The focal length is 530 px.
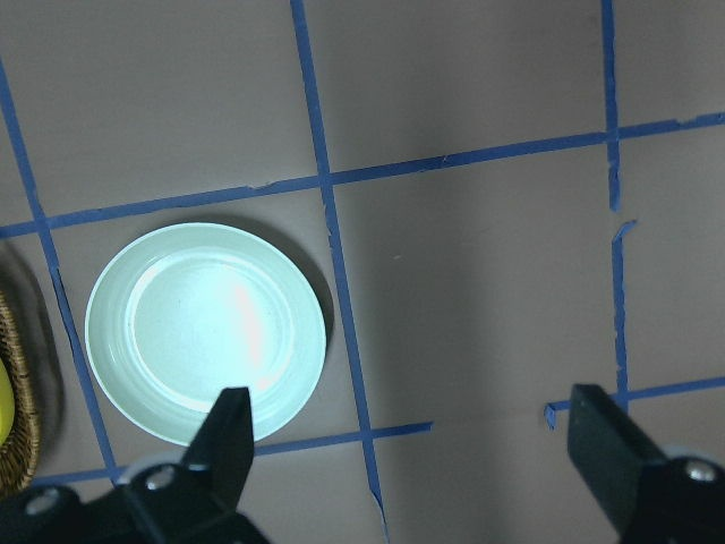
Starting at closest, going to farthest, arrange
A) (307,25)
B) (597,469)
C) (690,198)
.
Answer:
(597,469)
(307,25)
(690,198)

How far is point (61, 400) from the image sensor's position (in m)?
0.468

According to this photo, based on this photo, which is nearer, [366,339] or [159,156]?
[159,156]

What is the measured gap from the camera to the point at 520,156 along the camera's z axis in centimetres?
43.1

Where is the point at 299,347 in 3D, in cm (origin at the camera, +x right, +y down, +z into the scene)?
(-6.1, 6.6, 45.1)

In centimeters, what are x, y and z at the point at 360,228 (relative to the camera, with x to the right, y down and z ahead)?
(-0.9, -3.5, 44.1)

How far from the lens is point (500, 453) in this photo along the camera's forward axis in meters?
0.494

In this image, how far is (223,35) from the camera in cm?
40.3

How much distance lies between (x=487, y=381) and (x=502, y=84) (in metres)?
0.253

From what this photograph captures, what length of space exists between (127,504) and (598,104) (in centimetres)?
43.5

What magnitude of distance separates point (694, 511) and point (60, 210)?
18.40 inches

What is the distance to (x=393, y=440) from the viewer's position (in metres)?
0.487

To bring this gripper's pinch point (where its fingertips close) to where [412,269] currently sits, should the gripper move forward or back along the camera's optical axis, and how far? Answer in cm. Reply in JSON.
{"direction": "forward", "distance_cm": 29.1}

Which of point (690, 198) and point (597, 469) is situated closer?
point (597, 469)

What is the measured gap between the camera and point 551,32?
410mm

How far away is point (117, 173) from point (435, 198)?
25.8cm

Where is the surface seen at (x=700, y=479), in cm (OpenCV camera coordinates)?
(6.0, 3.9, 9.7)

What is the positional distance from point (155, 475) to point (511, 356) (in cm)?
40.9

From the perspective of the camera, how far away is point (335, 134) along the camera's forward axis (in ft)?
1.387

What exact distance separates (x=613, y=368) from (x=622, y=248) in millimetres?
111

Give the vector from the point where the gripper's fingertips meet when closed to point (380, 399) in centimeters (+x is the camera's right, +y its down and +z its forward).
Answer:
(-0.4, 7.8, 31.8)

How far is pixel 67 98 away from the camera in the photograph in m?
0.410

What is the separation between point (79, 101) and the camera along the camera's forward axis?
0.411 m

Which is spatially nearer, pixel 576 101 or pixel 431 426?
pixel 576 101

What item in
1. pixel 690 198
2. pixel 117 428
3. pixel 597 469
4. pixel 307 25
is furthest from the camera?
pixel 117 428

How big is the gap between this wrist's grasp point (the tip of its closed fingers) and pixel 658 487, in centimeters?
7.3

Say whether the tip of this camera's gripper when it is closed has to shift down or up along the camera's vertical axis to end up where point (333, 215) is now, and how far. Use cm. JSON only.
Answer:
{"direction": "up", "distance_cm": 8.3}
